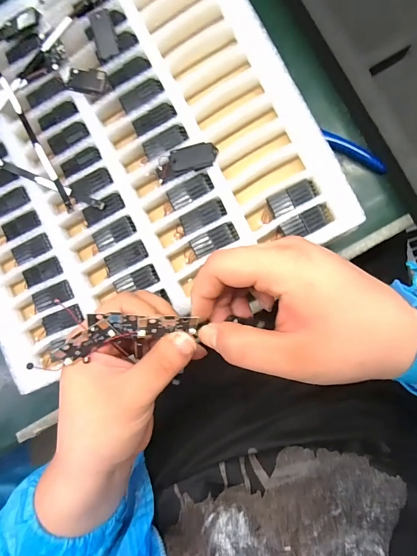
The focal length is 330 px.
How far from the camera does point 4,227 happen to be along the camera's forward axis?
0.319m

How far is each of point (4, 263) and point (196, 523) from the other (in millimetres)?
291

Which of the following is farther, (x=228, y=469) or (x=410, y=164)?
(x=410, y=164)

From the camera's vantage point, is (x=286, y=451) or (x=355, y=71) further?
(x=355, y=71)

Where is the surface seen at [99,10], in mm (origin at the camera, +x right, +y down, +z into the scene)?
(-98, -240, 294)

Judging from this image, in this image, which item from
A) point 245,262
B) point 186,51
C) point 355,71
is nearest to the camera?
point 245,262

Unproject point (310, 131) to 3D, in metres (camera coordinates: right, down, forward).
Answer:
(0.086, -0.123, 0.278)

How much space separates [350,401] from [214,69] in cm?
32.6

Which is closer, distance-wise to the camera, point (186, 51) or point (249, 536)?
point (249, 536)

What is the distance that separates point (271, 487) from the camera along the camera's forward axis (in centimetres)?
25.7

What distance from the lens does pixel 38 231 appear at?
30.9 cm

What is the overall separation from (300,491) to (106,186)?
293 mm

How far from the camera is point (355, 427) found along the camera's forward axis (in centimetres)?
28.5

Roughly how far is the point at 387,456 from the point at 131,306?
21.2 cm

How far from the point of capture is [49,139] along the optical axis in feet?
1.021

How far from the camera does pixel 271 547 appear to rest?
0.223 m

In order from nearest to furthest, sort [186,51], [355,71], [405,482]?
[405,482]
[186,51]
[355,71]

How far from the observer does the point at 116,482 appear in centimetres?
23.2

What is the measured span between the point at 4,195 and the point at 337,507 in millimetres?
375

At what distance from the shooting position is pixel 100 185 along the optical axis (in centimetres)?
30.3

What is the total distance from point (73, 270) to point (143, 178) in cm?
10.6

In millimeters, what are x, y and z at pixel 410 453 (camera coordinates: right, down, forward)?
(147, 128, 244)

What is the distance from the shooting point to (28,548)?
237 millimetres
